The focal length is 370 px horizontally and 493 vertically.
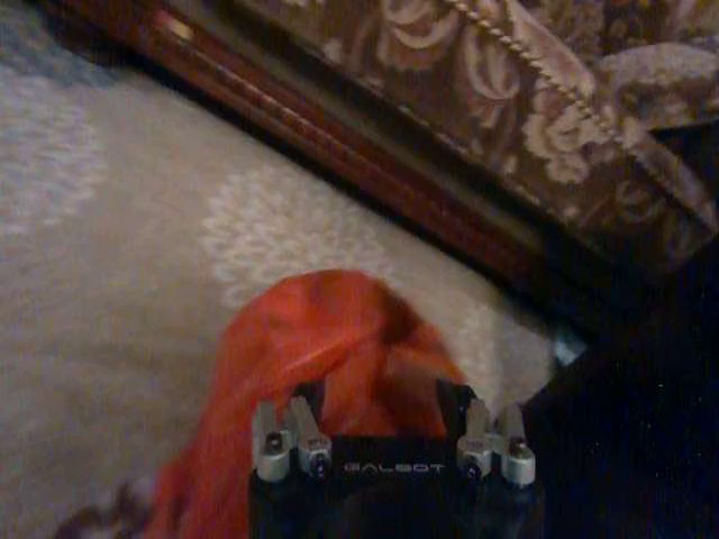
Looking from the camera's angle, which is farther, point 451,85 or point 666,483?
point 451,85

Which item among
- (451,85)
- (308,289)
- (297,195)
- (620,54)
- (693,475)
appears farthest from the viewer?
(620,54)

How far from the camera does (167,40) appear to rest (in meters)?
0.71

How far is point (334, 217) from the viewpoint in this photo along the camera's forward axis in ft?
2.98

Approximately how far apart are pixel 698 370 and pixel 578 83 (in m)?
0.45

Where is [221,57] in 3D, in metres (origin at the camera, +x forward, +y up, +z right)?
(0.731, 0.324, -0.287)

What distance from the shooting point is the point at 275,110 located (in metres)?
0.79

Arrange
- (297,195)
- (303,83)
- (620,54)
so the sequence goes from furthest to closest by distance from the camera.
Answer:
(620,54)
(297,195)
(303,83)

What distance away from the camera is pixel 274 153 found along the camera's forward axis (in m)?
0.91

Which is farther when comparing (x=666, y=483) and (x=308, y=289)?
(x=666, y=483)

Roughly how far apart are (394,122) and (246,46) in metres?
0.33

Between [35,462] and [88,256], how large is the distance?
233 mm

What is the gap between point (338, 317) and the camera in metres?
0.35

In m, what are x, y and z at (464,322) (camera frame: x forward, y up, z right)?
(0.956, -0.098, 0.261)

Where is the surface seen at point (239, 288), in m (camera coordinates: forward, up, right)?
(0.652, -0.020, -0.223)

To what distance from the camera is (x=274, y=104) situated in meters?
0.78

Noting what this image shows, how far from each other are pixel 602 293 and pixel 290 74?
3.131ft

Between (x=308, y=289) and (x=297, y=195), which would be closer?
(x=308, y=289)

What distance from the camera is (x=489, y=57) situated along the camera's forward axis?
0.67 metres

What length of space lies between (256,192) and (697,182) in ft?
3.60

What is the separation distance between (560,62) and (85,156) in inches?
35.08

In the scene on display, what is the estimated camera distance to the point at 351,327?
341mm

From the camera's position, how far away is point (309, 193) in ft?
2.96
